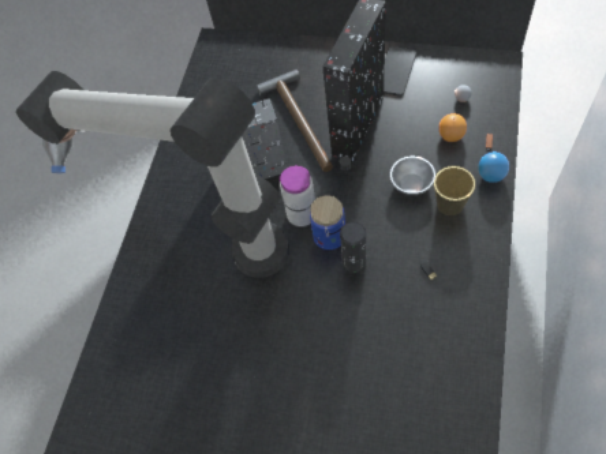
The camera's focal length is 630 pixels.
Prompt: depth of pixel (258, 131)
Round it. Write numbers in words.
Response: One hundred thirty-six centimetres.

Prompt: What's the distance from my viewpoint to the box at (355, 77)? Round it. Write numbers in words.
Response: One hundred thirty-one centimetres.

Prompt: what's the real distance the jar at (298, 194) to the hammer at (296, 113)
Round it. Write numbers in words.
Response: Thirty-two centimetres.

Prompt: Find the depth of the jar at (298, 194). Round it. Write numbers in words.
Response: One hundred thirty-two centimetres.

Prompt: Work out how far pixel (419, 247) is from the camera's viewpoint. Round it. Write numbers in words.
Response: One hundred thirty-eight centimetres.

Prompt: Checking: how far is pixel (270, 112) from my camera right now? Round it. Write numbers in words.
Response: One hundred thirty-five centimetres.

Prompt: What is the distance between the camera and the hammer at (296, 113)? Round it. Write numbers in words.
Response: One hundred fifty-six centimetres.

